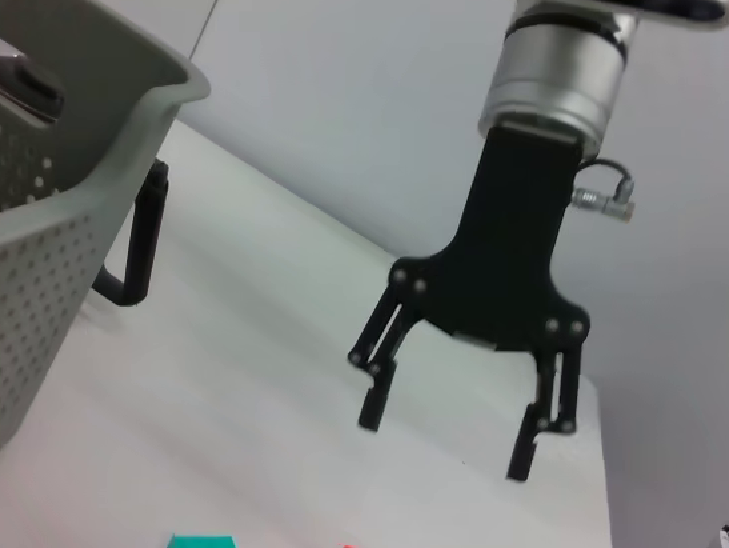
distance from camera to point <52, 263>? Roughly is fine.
~29 cm.
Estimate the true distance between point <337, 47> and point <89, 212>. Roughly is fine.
~67 cm.
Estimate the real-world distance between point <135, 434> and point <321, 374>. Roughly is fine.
~19 cm.
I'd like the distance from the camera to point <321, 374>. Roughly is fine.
~59 cm.
